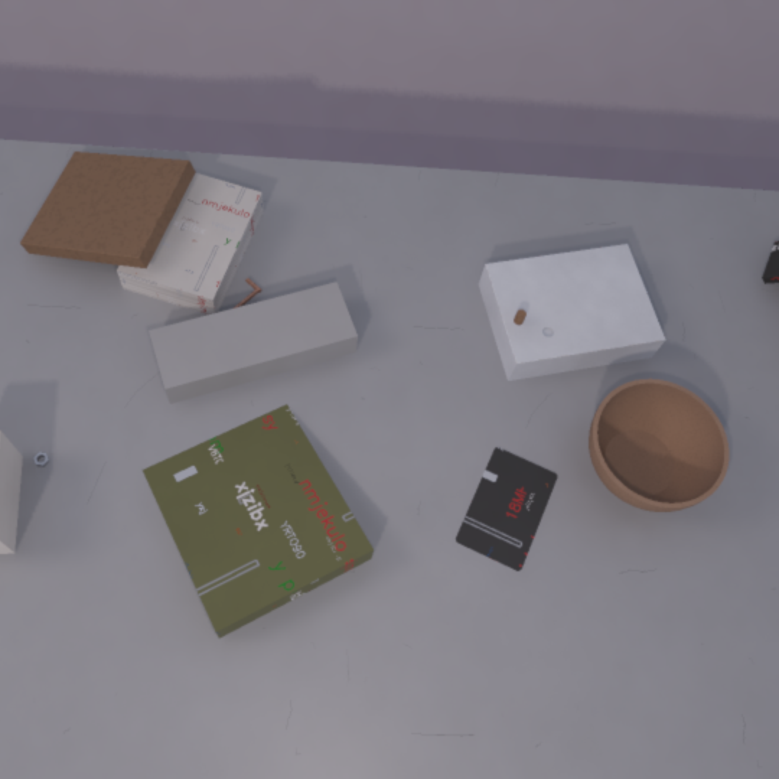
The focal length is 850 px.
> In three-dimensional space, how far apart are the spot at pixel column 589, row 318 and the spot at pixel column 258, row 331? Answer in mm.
269mm
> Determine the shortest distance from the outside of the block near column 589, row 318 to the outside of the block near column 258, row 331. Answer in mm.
118mm
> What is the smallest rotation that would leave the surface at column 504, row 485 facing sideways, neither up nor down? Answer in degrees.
90 degrees
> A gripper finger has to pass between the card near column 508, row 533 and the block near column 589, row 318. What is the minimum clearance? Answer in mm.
60mm
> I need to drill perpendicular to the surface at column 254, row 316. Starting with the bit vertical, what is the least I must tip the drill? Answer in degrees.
0 degrees
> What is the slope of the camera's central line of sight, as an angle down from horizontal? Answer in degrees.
64 degrees
